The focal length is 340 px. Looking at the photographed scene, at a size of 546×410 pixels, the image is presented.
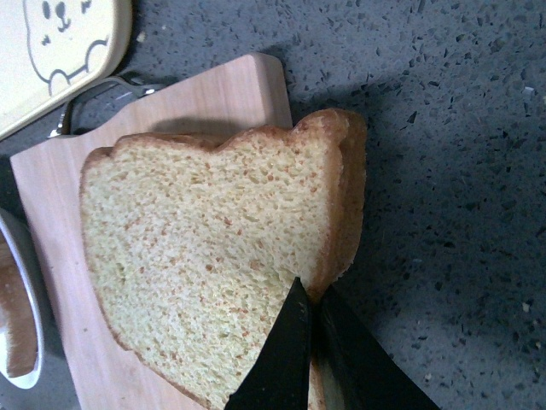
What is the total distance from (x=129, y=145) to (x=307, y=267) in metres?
0.089

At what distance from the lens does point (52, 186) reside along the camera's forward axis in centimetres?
21.9

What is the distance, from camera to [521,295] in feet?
0.317

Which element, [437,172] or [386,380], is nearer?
[386,380]

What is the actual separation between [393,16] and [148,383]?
8.69 inches

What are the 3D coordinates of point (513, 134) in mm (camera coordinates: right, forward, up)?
(64, 89, 20)

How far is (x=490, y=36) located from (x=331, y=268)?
0.074 metres

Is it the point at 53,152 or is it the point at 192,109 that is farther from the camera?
the point at 53,152

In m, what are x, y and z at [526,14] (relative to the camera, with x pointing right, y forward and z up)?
(0.062, 0.083, 0.048)

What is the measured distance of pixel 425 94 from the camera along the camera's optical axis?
0.099 meters

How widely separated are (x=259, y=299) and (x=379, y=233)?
0.152 ft

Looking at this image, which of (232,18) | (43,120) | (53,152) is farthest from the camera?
(43,120)

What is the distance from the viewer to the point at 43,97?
0.741 feet

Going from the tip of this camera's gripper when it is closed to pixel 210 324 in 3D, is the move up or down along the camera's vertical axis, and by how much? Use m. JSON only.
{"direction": "down", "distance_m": 0.019}

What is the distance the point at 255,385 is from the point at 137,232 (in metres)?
0.098

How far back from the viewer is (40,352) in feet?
0.851

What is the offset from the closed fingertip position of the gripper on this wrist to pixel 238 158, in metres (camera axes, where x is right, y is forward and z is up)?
(-0.018, 0.003, 0.038)

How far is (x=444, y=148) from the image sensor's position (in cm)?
9.9

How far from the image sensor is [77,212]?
0.678 ft

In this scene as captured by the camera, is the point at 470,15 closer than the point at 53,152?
Yes

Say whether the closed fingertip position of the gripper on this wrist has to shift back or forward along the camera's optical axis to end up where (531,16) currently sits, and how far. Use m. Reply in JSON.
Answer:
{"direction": "back", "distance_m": 0.018}

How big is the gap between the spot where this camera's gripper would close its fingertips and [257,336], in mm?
25

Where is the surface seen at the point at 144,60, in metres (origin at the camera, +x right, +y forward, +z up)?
(-0.063, 0.165, 0.073)

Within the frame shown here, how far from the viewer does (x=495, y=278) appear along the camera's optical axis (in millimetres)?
99

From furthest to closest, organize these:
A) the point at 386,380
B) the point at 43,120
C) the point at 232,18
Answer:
the point at 43,120
the point at 232,18
the point at 386,380

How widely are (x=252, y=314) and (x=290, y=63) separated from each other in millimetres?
88

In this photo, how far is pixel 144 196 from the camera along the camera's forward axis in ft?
0.440
